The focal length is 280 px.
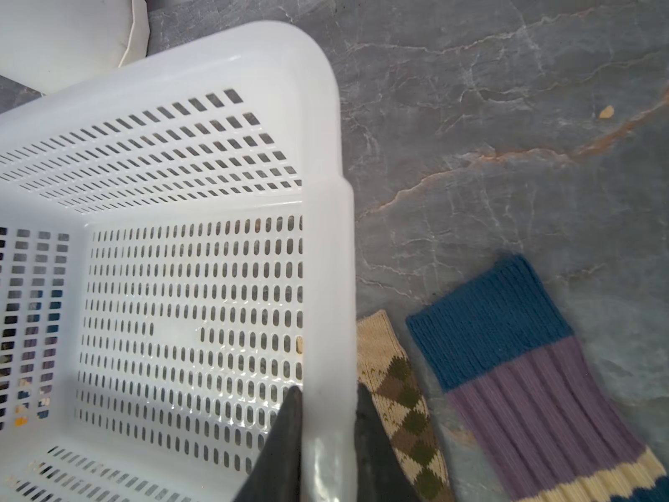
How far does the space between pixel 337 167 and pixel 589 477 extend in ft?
0.59

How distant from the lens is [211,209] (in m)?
0.21

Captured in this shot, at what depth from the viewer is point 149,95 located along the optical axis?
0.12 meters

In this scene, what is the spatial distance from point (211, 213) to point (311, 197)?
153 mm

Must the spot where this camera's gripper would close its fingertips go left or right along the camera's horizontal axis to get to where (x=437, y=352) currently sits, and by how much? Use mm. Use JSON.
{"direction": "right", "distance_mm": 63}

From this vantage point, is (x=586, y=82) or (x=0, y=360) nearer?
(x=586, y=82)

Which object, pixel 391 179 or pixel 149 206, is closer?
pixel 391 179

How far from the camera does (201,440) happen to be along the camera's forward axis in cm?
19.1

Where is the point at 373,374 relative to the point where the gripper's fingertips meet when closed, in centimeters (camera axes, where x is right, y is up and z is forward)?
(2.7, -2.2, 8.1)

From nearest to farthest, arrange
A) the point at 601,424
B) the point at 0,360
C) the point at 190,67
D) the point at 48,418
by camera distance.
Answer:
the point at 190,67
the point at 601,424
the point at 0,360
the point at 48,418

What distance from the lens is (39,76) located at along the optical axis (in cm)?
23.4

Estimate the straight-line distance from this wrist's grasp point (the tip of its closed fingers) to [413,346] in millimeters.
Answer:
93

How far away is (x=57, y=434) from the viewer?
0.754 ft

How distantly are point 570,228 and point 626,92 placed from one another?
0.235 feet

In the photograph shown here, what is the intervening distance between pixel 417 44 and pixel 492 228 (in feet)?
0.41

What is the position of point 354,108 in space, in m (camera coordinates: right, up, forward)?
(0.014, 0.095, 0.201)

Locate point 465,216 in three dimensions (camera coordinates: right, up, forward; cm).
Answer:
(7.8, 2.0, 17.1)

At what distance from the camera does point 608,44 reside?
15.6cm

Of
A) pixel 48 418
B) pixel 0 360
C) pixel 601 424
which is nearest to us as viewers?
pixel 601 424

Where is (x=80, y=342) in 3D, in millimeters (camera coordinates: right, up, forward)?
(-229, -76, 245)

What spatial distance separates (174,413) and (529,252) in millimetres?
252

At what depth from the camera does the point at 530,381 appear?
0.15m

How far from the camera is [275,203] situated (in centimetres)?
19.0

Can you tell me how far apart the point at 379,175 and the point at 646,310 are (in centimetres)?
14.9

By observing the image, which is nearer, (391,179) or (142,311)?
(391,179)

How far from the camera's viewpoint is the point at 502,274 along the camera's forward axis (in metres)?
0.16

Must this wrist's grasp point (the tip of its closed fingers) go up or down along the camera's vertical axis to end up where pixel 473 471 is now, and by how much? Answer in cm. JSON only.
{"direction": "down", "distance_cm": 6.2}
